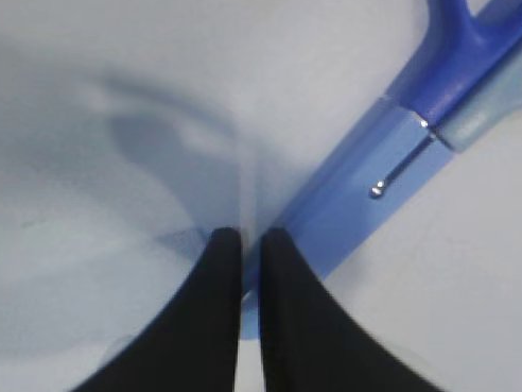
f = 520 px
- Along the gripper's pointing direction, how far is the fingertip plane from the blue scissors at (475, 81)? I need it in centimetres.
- 1.4 centimetres
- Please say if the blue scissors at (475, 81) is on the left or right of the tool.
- right
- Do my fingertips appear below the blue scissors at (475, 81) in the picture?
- yes
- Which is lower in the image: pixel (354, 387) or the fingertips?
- pixel (354, 387)
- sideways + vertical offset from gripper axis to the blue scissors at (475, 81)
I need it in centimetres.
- 5.1 centimetres right, then 4.0 centimetres up
